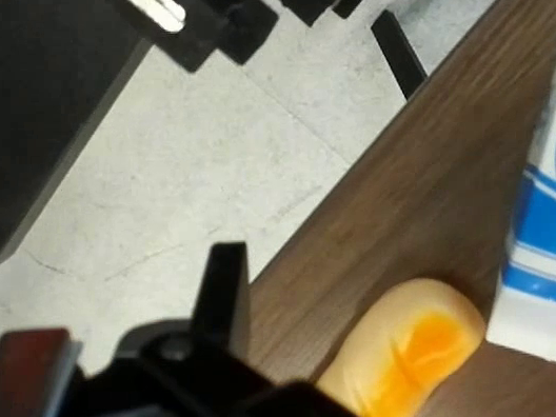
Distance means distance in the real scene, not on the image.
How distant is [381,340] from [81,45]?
0.437 feet

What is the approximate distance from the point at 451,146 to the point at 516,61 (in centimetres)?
3.3

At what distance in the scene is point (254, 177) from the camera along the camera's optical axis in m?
1.09

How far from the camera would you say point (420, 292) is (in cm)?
24.9

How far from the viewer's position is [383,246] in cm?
25.8

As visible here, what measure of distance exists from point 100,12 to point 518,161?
134 mm

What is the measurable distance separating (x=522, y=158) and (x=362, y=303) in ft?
0.25

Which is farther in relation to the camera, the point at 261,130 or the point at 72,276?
the point at 72,276

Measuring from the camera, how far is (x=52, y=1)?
0.24 m

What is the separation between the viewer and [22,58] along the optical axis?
0.25 m

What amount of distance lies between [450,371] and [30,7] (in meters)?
0.18

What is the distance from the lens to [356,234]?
25.9cm

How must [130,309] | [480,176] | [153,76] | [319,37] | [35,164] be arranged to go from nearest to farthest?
[480,176] → [35,164] → [319,37] → [153,76] → [130,309]

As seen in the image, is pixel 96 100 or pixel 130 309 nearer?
pixel 96 100

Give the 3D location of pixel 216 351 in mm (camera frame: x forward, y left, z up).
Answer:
(115, 9, -21)

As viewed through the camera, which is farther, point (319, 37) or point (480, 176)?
point (319, 37)

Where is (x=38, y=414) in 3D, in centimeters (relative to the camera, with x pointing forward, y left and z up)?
(10.0, 3.0, -2.6)

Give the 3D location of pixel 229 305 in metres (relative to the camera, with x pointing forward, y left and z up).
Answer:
(0.129, 0.008, -0.016)

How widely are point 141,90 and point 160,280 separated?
0.972 ft

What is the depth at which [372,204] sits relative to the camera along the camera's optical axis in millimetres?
253

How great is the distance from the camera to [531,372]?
0.26m

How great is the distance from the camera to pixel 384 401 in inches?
10.10

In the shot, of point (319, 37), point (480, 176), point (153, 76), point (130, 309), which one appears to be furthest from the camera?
point (130, 309)
